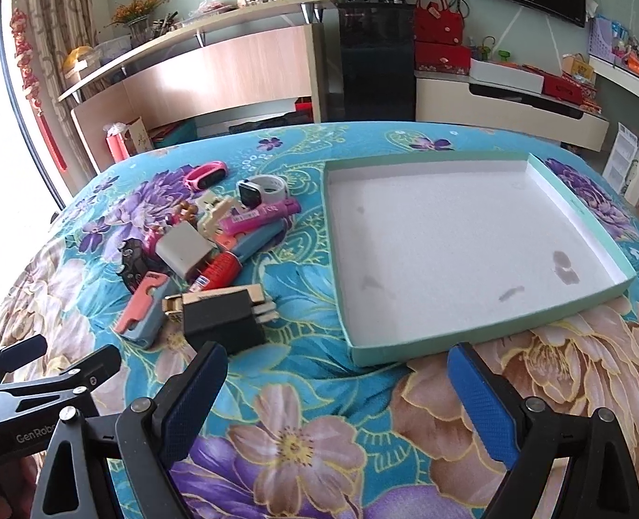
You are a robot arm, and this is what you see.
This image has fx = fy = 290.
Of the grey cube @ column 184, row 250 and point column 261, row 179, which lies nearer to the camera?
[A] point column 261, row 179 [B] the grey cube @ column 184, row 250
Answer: [B] the grey cube @ column 184, row 250
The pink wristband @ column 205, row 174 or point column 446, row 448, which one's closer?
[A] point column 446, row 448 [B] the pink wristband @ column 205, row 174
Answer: [A] point column 446, row 448
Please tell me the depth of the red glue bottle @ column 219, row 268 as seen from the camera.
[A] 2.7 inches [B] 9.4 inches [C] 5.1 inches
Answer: [B] 9.4 inches
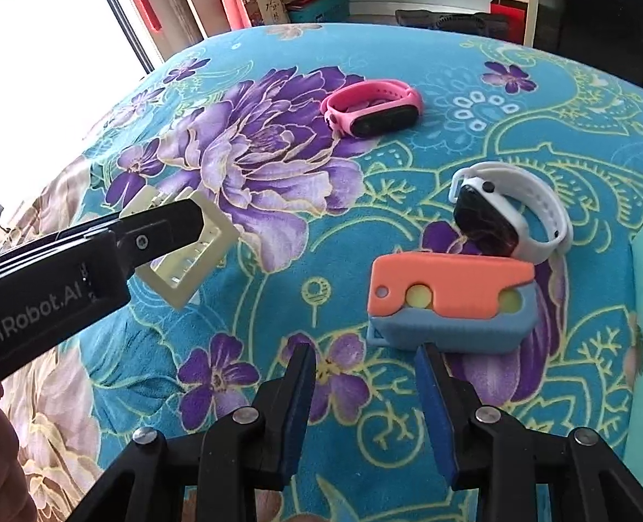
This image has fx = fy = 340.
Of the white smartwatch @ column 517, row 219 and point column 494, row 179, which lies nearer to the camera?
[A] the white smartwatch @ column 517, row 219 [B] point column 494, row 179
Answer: [A] the white smartwatch @ column 517, row 219
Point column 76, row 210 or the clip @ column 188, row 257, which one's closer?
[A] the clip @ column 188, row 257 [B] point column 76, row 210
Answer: [A] the clip @ column 188, row 257
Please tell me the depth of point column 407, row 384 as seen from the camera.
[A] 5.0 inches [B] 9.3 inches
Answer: [A] 5.0 inches
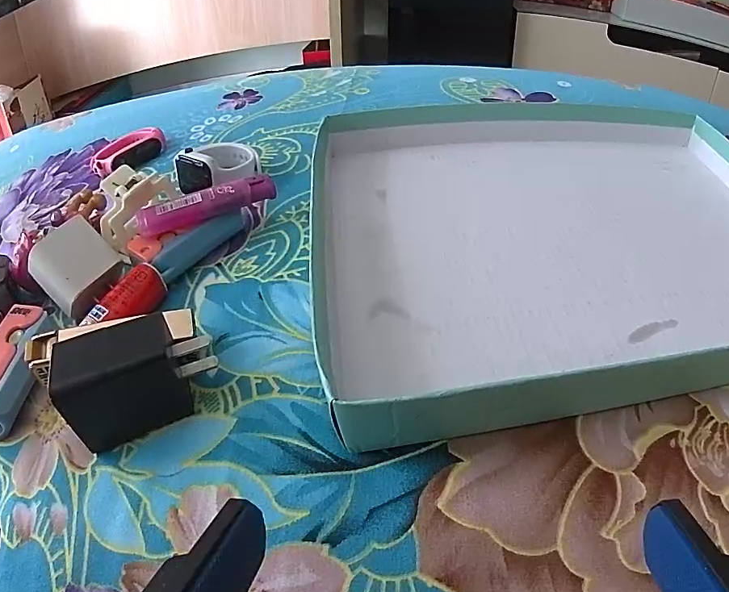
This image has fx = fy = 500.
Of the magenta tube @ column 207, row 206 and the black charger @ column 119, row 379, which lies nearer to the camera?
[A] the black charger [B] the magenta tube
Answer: [A] the black charger
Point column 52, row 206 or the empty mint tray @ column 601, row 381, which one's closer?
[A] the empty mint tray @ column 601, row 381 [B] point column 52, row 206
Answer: [A] the empty mint tray @ column 601, row 381
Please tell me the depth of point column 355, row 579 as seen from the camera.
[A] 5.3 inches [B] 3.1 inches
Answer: [A] 5.3 inches
